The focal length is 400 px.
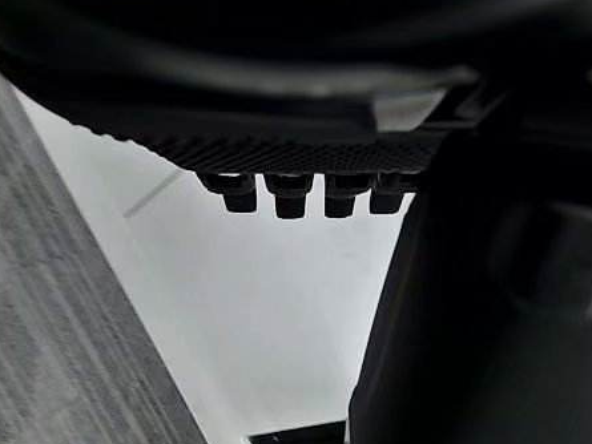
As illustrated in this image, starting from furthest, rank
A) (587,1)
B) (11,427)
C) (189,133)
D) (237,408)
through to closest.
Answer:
(237,408) > (11,427) > (189,133) > (587,1)

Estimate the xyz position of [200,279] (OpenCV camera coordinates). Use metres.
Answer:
(-0.159, 0.096, 0.647)

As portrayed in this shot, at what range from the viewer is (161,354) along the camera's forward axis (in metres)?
0.746

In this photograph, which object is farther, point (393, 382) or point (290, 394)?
point (290, 394)

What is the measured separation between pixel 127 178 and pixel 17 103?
279 millimetres

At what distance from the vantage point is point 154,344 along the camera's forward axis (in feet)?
2.455

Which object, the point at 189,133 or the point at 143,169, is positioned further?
the point at 143,169

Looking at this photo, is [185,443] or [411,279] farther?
[185,443]

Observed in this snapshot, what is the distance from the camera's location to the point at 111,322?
0.704m

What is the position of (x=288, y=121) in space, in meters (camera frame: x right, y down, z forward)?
(-0.001, -0.014, 0.061)

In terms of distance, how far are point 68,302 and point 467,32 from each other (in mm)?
752

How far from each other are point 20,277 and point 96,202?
177 millimetres

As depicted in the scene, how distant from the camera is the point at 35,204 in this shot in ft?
2.292

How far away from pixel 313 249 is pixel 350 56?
0.479 metres

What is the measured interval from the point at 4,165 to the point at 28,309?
25.1 centimetres

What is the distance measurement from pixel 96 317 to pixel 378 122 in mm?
748

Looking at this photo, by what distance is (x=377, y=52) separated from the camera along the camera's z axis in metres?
0.052

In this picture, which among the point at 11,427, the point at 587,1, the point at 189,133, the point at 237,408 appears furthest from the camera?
the point at 237,408

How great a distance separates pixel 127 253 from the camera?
722mm

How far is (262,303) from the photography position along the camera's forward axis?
1.944 feet

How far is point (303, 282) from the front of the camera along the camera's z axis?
1.793 ft

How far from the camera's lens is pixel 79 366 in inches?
24.79

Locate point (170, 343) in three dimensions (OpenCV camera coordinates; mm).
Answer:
(-236, 228, 723)
